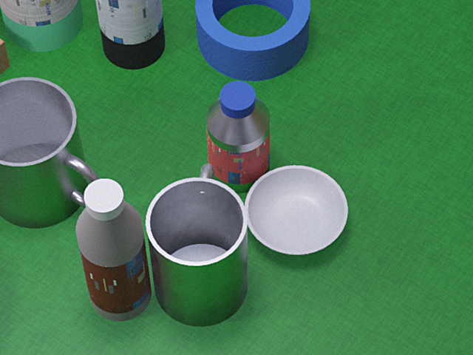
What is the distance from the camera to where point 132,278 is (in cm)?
121.3

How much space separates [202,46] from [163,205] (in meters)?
0.233

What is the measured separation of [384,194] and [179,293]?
22.7 centimetres

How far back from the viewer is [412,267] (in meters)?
1.292

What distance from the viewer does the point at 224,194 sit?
1.217 m

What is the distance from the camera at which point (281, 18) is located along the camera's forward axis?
143.7 centimetres

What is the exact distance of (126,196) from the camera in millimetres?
1334

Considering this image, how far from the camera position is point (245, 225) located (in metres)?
1.189

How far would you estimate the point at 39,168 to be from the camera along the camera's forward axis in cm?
123.8

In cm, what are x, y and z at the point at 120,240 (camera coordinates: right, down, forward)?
(-9.1, 5.0, 116.5)

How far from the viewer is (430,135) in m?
1.363

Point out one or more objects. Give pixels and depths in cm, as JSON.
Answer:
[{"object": "bowl", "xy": [295, 210], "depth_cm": 131.9}, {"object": "bottle", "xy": [238, 137], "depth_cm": 126.3}]

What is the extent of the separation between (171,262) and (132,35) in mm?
274

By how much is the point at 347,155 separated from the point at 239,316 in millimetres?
191

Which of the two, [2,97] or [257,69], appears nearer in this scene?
[2,97]

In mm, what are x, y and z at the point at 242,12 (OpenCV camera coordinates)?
(6, -160, 1441)

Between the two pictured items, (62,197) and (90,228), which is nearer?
(90,228)

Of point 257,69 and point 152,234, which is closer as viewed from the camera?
point 152,234
